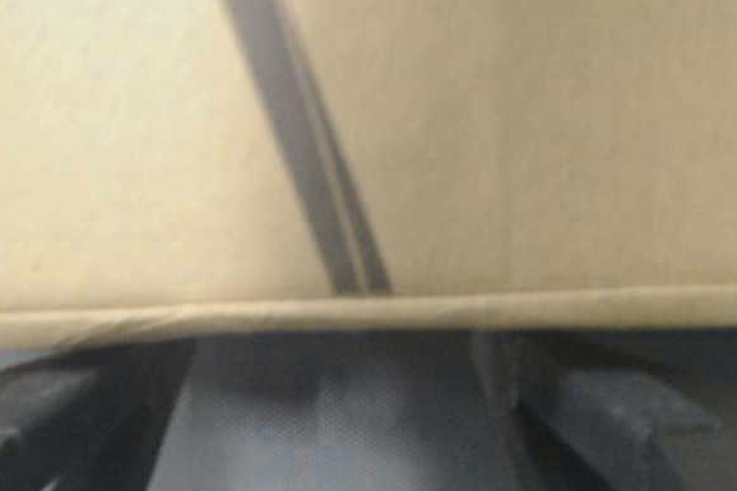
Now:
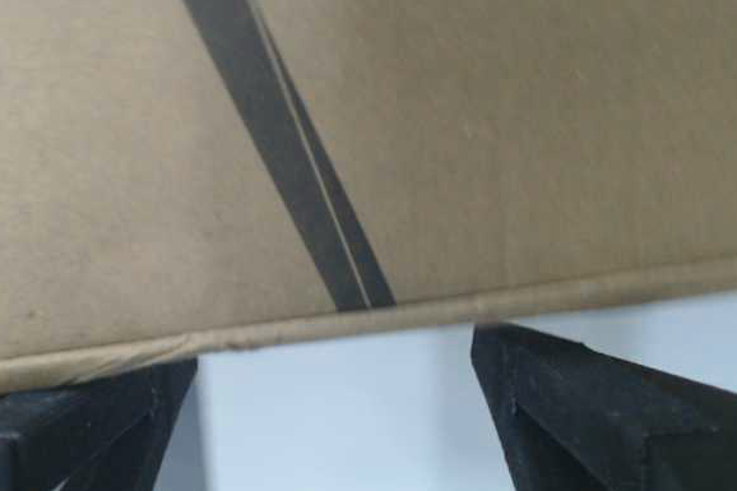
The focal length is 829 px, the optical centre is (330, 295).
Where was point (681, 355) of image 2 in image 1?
out of view
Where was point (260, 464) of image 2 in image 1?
out of view
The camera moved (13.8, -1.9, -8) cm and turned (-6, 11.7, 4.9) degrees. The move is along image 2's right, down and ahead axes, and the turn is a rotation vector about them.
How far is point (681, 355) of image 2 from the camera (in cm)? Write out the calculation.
Same point in image 1: out of view, so can't triangulate
Depth ≈ 27.6 cm
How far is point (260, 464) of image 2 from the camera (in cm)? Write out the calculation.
Same point in image 1: out of view, so can't triangulate
Depth ≈ 27.2 cm
